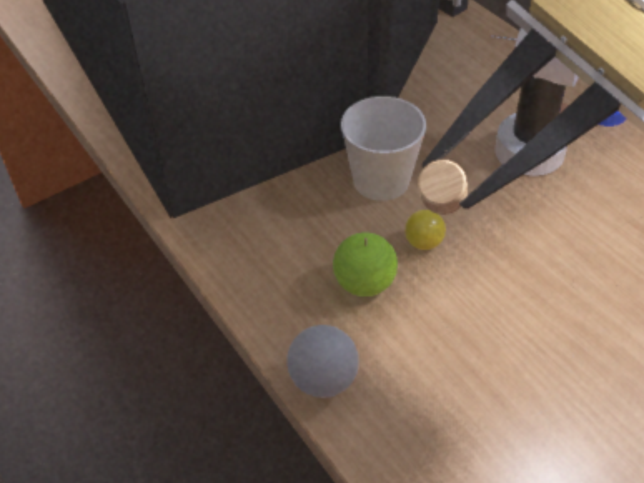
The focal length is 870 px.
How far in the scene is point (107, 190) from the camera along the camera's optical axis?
7.007 ft

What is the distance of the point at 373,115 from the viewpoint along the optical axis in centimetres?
98.5

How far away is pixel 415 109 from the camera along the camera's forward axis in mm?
959

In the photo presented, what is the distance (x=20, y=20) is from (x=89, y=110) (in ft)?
0.806

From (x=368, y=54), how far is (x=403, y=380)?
0.361 m

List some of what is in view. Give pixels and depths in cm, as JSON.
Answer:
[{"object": "cup", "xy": [383, 134], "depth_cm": 100.2}, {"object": "ball", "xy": [323, 360], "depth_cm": 78.0}, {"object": "cylinder", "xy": [441, 187], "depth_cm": 59.8}]

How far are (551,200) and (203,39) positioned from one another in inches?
16.72

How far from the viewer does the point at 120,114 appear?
3.323ft

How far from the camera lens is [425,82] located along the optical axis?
3.683 feet

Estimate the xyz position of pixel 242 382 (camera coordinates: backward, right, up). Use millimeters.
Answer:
(-1771, -162, -286)

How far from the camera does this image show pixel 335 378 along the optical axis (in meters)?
0.784

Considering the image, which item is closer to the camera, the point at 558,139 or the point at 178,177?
the point at 558,139

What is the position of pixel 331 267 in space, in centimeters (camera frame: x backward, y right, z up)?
(-92.9, 1.0, -2.7)

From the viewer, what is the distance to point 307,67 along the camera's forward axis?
926 mm

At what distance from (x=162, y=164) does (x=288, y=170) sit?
0.169m

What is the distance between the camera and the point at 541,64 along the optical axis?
61.5cm
